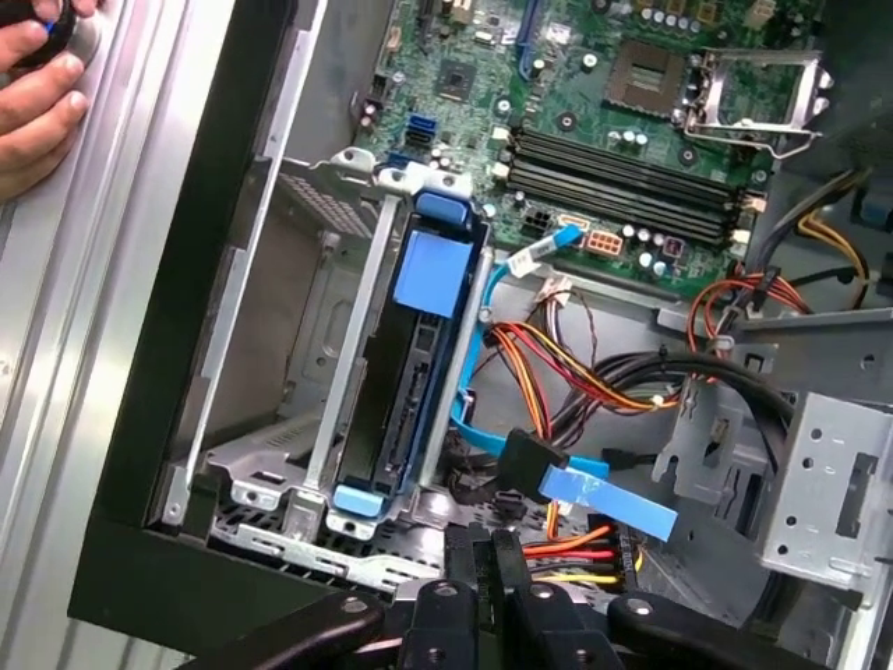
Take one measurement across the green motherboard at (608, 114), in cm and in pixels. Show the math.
Actual size: about 23.8 cm
Opposite edges: (381, 58), (768, 155)
Size in the image = sqrt((768 - 381)^2 + (155 - 58)^2) = 399 px
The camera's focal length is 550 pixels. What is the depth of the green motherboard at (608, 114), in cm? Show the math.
Distance = focal length * actual size / size in the image = 550 * 23.8 / 399 = 32.8 cm
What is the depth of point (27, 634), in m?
0.358
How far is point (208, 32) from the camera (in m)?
0.356
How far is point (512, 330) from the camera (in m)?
0.304
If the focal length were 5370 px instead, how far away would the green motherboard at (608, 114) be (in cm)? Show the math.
Distance = focal length * actual size / size in the image = 5370 * 23.8 / 399 = 320.3 cm
